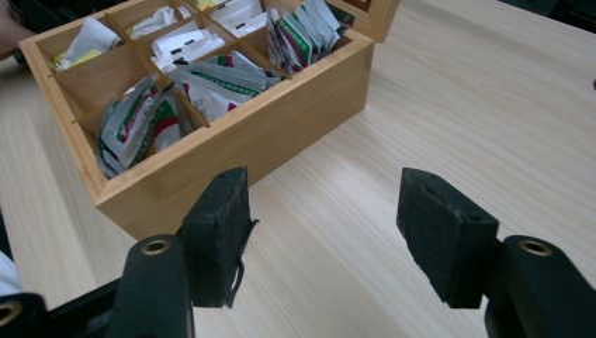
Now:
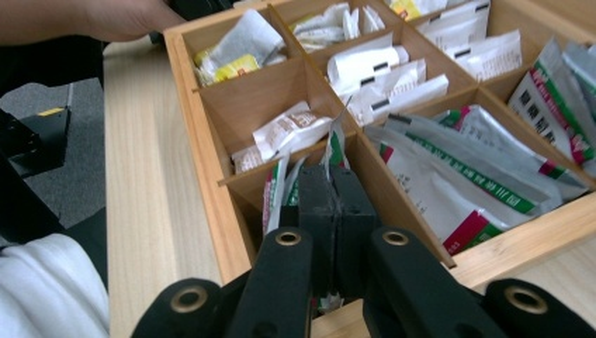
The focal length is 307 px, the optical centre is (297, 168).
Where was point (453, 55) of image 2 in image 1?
[234, 28]
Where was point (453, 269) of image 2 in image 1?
[208, 128]
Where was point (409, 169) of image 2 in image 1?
[200, 94]
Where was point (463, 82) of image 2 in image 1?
[231, 40]
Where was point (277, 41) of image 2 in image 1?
[113, 37]
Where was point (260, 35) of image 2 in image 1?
[100, 34]
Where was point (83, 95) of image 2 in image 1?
out of view
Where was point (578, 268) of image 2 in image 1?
[332, 141]
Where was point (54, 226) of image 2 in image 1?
out of view
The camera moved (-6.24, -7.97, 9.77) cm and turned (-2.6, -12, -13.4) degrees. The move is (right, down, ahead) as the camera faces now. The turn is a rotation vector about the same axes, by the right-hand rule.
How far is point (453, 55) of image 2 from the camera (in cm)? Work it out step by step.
In image 1: (234, 28)
Lens distortion: small
Without the rotation = (234, 28) rotated by (2.6, 12, 13.4) degrees = (334, 9)
Disparity in x = 334 − 453 = -119 px
Pixels from centre = 334 − 297 = 37 px
Depth = (focal length × move right − pixels from centre × move ahead) / disparity = (307 × (-6.24) − 37 × 9.77) / (-119) = (-1915.68 − 361.49) / (-119) = -2277.17 / (-119) = 19.1 cm
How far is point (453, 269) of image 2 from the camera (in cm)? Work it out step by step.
In image 1: (208, 128)
Lens distortion: small
Without the rotation = (208, 128) rotated by (2.6, 12, 13.4) degrees = (286, 104)
Disparity in x = 286 − 453 = -167 px
Pixels from centre = 286 − 297 = -11 px
Depth = (focal length × move right − pixels from centre × move ahead) / disparity = (307 × (-6.24) − (-11) × 9.77) / (-167) = (-1915.68 − (-107.47)) / (-167) = -1808.21 / (-167) = 10.8 cm
